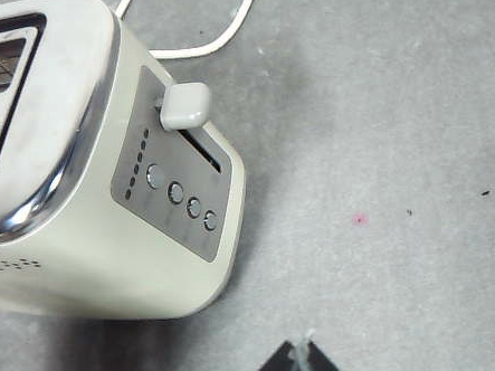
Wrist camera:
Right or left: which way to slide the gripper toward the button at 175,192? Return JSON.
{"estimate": "left"}
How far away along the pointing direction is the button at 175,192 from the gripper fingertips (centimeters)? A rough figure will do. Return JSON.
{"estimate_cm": 18}
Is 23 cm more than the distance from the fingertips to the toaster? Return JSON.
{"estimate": true}
